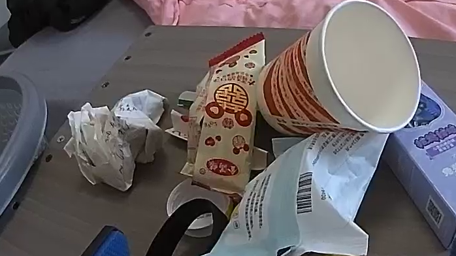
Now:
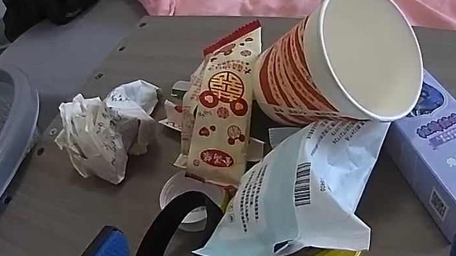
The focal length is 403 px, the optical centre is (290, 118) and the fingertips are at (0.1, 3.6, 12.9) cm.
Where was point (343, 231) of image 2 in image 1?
[342, 238]
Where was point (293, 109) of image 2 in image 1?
[296, 120]
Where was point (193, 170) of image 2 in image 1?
[199, 178]
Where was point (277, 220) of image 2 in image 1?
[279, 227]
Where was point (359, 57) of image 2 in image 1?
[359, 70]
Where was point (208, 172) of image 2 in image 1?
[214, 180]
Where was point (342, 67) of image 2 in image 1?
[342, 80]
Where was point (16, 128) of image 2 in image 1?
[24, 135]
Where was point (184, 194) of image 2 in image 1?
[190, 202]
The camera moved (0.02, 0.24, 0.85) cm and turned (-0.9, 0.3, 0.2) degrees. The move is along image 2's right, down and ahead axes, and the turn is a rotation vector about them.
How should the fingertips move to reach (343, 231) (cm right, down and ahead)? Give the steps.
Same point in image 1: (342, 238)
Lens distortion: small
Without the rotation = (342, 238) rotated by (0.9, -0.3, -0.2) degrees = (340, 231)
Disparity in x = 340 − 343 = -3 px, too small to triangulate
Depth ≈ 14.8 cm
Right of the camera ≈ 2.0 cm
Down from the camera ≈ 4.3 cm
Offset = (right, down, depth) − fingertips = (2.0, 4.3, 14.8) − (0.1, 3.6, 12.9) = (1.9, 0.7, 1.9) cm
Would the fingertips close on that exact spot? no
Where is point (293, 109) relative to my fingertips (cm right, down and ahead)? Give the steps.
Same point in image 1: (296, 120)
Lens distortion: small
Without the rotation = (296, 120) rotated by (0.9, -0.3, -0.2) degrees = (294, 114)
Disparity in y = 114 − 109 = 5 px, too small to triangulate
Depth ≈ 21.4 cm
Right of the camera = (x − centre x) × depth ÷ focal length = (293 − 290) × 21.4 ÷ 403 = 0.2 cm
Down from the camera = (y − centre y) × depth ÷ focal length = (109 − 118) × 21.4 ÷ 403 = -0.5 cm
Offset = (right, down, depth) − fingertips = (0.2, -0.5, 21.4) − (0.1, 3.6, 12.9) = (0.1, -4.1, 8.5) cm
Would the fingertips close on that exact spot? no
